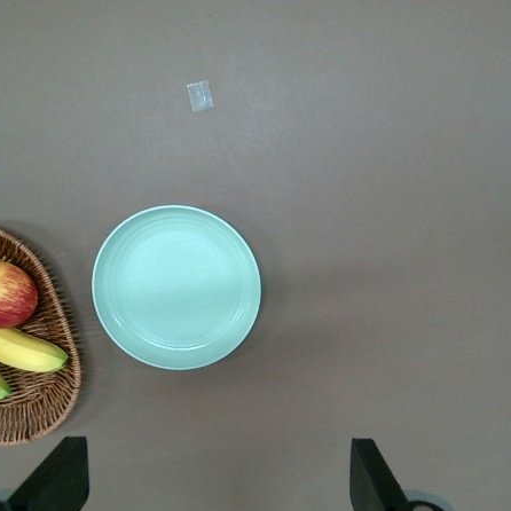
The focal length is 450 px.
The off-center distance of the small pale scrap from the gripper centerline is 44 millimetres to the left.
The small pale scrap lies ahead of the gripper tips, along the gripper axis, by 358 millimetres.
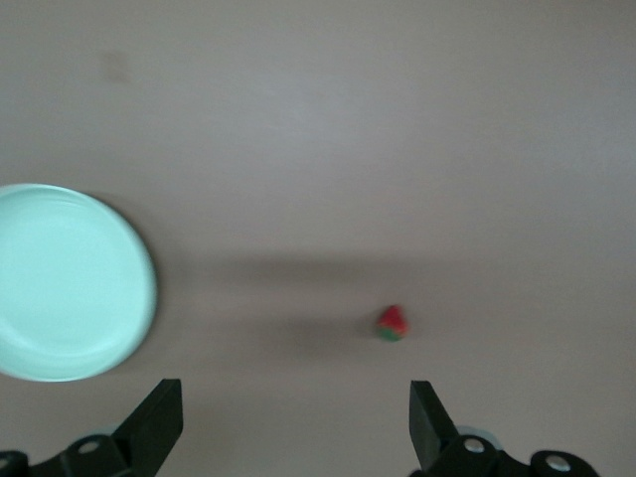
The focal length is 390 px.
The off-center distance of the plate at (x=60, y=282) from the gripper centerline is 261 millimetres to the left.
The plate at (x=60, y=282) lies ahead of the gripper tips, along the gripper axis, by 232 millimetres.
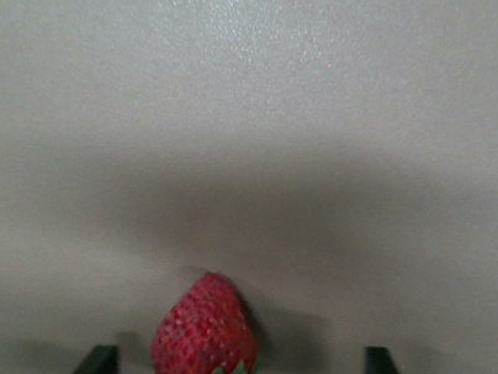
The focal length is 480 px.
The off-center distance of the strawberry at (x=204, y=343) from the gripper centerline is 9 millimetres to the left.
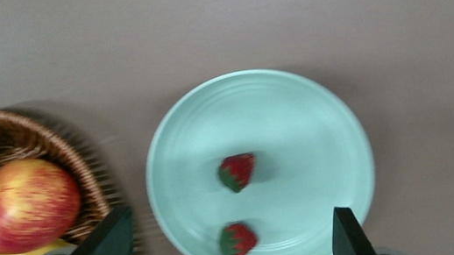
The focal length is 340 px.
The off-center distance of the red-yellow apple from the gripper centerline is 167 millimetres to the left.
